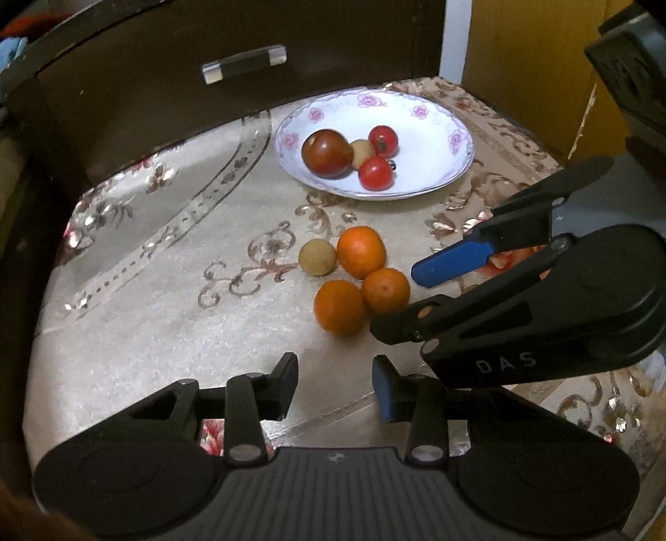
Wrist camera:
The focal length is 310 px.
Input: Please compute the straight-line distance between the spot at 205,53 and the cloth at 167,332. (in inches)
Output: 10.9
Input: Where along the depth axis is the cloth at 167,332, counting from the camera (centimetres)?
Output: 19.4
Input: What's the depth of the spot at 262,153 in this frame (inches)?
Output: 11.4
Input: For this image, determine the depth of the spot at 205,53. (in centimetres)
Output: 23.2
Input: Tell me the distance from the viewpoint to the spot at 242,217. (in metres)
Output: 0.247
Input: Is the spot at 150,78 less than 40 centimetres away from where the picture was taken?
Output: yes
